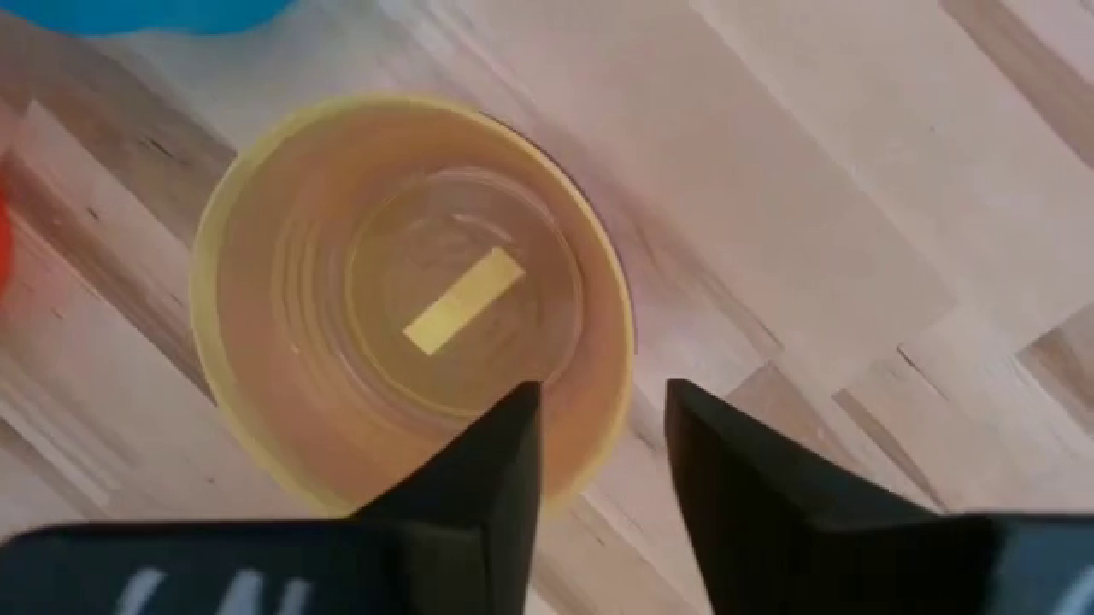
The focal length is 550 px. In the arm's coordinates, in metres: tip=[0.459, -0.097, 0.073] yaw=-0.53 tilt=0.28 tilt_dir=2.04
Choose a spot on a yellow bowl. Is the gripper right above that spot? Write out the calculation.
Yellow bowl: at (407, 284)
Going straight down, the gripper lands at: (642, 320)
Gap right in the picture ≈ -0.077 m
Gap up in the picture ≈ 0.011 m
Picture right, in the arm's axes = (cos(yaw), sin(yaw)) = (cos(-0.53), sin(-0.53)) = (0.863, -0.506)
Picture up, in the arm's axes = (-sin(yaw), cos(yaw)) = (0.506, 0.863)
Move = gap right * picture right + gap up * picture up = -0.077 * (0.863, -0.506) + 0.011 * (0.506, 0.863) = (-0.061, 0.048) m
Goal = tip + move = (0.459, -0.097) + (-0.061, 0.048) = (0.398, -0.049) m
Length of the move = sqrt((-0.061)^2 + 0.048^2) = 0.078 m
Lined up (within 0.02 m)? 0.078 >= 0.02, so no
